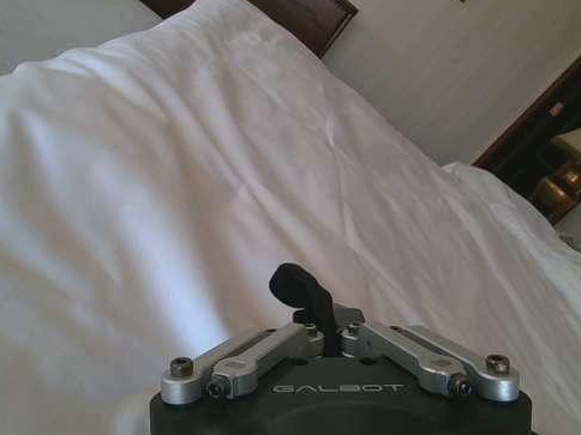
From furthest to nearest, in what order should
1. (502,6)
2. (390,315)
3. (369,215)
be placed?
(502,6), (369,215), (390,315)

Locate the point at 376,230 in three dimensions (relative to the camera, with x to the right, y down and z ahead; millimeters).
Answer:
(94, 14, 517)

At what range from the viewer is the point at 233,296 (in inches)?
10.76

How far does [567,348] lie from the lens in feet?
2.480

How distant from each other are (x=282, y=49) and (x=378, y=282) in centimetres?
88.1

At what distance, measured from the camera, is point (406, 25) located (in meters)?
3.274

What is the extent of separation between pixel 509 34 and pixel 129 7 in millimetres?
2950

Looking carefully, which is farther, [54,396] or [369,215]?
[369,215]

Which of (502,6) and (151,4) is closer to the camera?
(151,4)

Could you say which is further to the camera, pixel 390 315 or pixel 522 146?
pixel 522 146

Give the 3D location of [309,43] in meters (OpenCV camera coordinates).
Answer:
(0.117, -1.080, 2.909)

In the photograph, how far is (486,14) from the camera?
3.240 meters

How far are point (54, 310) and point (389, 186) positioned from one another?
0.628 m

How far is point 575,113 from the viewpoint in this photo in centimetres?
340.7

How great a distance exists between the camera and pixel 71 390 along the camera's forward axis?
176 millimetres

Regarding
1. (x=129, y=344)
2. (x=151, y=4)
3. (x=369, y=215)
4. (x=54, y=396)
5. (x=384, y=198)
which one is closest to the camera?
(x=54, y=396)

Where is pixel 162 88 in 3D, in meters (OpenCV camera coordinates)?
(-0.116, -0.118, 0.431)

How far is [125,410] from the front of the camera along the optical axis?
186 millimetres

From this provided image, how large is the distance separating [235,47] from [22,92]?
63.9cm

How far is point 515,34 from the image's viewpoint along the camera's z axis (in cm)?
329.7

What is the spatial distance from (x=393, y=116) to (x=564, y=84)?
4.078ft

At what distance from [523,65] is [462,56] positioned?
0.467m

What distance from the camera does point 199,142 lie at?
1.313 feet
